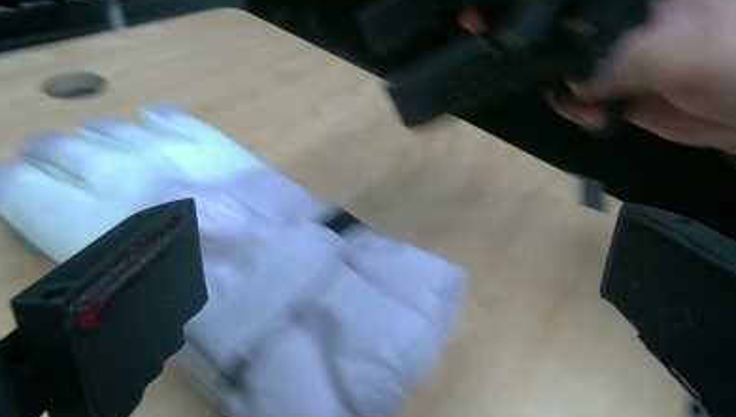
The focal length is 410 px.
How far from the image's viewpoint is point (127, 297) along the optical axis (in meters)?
0.061

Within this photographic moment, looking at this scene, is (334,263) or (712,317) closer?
(712,317)

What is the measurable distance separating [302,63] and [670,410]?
44.2 centimetres

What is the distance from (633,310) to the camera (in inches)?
3.30

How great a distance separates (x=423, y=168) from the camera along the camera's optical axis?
361mm

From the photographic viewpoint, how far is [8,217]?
19.7 cm

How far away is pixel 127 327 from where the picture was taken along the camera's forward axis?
2.40 inches

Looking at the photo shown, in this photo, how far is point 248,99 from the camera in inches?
15.61

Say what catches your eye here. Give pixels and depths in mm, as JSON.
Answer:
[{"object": "gloves", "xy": [276, 287], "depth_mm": 167}]

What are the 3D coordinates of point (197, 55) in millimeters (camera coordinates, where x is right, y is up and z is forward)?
(-186, 167, 441)

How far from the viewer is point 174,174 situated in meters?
0.204

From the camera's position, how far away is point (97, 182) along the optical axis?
0.195 meters

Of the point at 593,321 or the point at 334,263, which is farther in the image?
the point at 593,321

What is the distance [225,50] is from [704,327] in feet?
1.612

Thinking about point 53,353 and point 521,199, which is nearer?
point 53,353

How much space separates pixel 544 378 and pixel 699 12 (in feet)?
0.644

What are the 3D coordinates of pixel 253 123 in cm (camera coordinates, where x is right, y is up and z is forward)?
(-10.3, 7.7, 36.8)

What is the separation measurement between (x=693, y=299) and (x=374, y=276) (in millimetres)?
121
